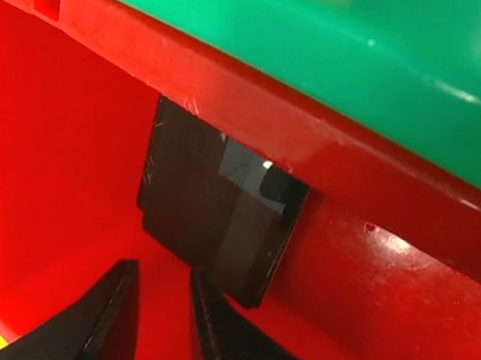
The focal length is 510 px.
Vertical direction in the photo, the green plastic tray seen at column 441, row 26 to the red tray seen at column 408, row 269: down.
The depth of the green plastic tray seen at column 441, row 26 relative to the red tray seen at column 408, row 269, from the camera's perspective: closer.
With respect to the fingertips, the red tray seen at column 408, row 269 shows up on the right side of the frame.
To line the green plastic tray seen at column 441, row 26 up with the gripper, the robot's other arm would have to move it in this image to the left.
